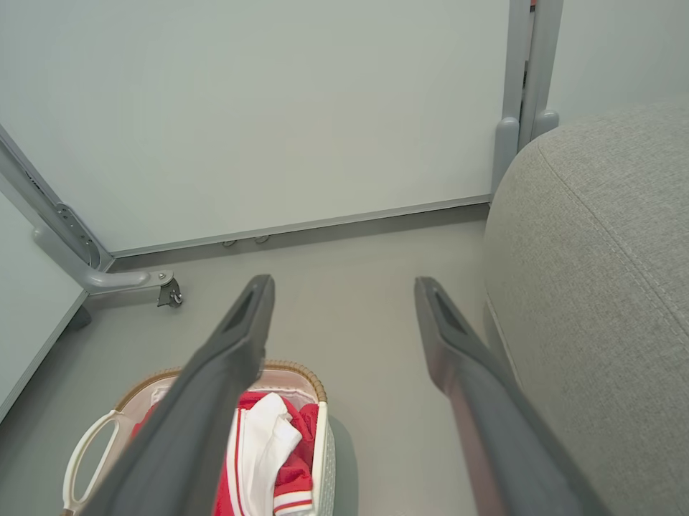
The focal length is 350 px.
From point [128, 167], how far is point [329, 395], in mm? roughly 610mm
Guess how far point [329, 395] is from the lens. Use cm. roughly 56.4cm
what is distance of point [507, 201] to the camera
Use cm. roughly 40.5cm
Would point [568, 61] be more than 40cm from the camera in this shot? yes
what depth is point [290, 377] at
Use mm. roughly 453mm
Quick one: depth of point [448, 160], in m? roughly 0.693m
